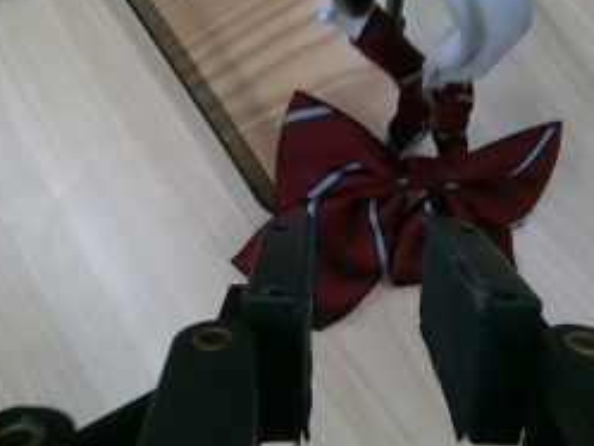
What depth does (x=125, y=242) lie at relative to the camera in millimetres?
276

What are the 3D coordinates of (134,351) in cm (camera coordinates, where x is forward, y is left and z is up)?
(27.0, 8.3, -6.6)

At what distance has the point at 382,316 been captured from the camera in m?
0.26

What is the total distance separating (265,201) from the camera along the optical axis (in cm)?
26.5

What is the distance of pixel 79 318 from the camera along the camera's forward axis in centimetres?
27.3

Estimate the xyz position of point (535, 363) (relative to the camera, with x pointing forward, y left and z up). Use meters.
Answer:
(0.070, -0.033, -0.019)

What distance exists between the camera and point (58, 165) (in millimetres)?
282

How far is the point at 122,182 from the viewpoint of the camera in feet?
0.91

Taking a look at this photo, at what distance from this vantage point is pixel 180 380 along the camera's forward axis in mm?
62

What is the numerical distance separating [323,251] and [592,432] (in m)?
0.19

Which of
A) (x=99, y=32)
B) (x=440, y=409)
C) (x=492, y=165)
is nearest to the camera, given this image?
(x=492, y=165)

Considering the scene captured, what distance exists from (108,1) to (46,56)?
0.149 ft

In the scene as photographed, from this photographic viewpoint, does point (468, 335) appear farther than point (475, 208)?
No

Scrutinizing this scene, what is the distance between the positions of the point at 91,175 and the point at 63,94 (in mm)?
48

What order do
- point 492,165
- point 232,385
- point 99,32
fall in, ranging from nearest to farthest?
1. point 232,385
2. point 492,165
3. point 99,32

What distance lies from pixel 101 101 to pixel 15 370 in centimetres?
14.8

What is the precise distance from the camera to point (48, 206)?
11.01 inches

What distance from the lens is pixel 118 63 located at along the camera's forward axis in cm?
28.5

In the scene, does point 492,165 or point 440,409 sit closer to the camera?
point 492,165

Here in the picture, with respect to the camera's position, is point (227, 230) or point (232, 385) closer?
point (232, 385)

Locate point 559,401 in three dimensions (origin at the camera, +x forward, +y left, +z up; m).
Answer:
(0.061, -0.031, -0.021)

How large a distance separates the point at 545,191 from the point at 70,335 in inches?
10.14

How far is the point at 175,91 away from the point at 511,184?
0.18m
